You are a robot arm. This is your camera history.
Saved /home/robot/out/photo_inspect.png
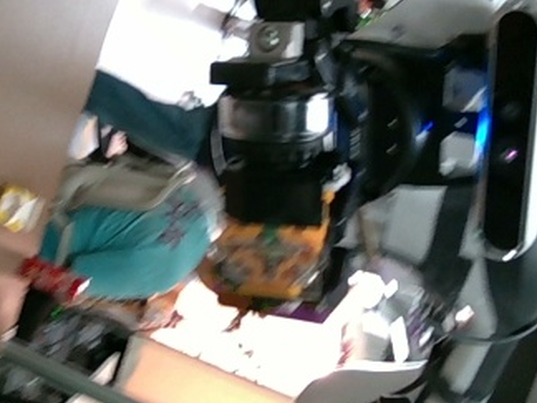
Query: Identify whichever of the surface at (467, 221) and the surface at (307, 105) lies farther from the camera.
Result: The surface at (467, 221).
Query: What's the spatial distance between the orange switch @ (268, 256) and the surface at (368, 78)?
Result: 99 millimeters.
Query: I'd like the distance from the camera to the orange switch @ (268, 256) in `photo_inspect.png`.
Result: 310 millimeters.
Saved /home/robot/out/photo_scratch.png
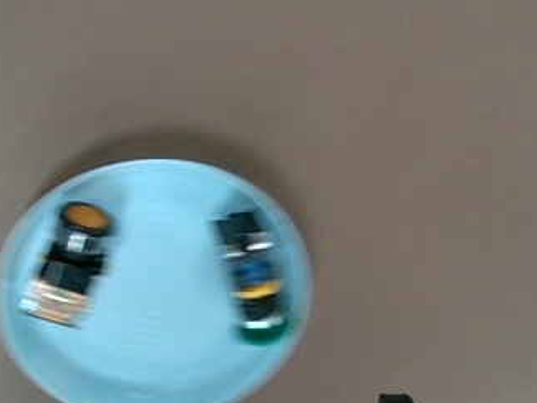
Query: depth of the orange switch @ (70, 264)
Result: 357 millimeters.
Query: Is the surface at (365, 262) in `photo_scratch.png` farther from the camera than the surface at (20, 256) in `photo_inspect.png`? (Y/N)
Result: N.
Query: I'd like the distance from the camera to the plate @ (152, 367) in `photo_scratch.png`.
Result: 430 millimeters.
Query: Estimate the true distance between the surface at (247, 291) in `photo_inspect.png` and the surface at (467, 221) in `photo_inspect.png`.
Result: 117 millimeters.
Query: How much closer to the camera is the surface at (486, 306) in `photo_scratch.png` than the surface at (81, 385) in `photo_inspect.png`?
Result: 1148 millimeters.
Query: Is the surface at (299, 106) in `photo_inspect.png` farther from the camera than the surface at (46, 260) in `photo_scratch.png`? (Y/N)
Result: N.
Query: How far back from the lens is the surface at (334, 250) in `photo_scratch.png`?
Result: 419 millimeters.
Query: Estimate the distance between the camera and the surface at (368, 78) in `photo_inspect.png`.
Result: 313 millimeters.
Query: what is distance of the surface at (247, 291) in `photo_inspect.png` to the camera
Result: 320 millimeters.
